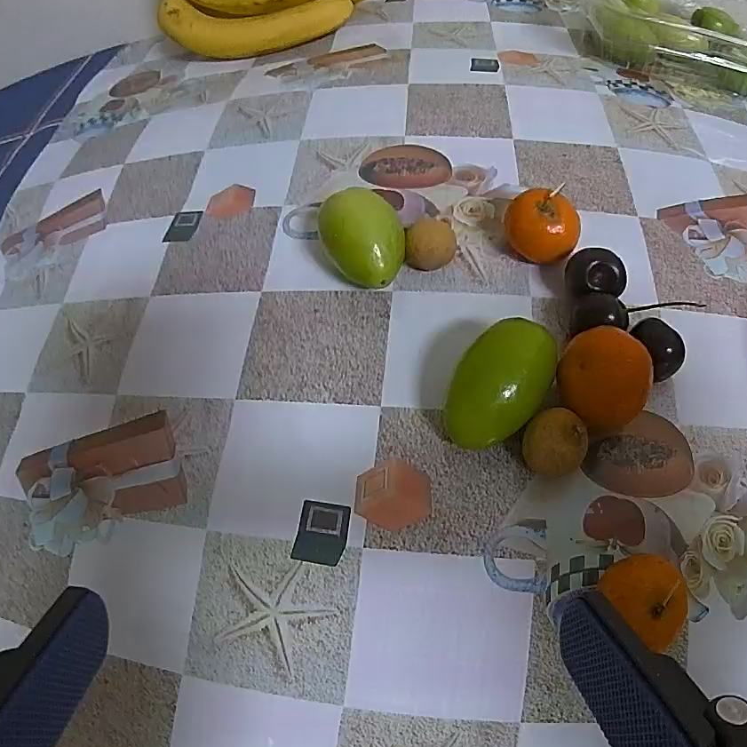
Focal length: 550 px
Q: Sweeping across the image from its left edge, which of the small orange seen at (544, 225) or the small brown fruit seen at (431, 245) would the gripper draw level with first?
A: The small brown fruit
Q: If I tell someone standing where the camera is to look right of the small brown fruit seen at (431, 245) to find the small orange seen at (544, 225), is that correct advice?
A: Yes
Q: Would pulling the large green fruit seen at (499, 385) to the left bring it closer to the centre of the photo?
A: Yes
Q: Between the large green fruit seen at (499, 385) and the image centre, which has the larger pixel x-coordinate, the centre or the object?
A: The object
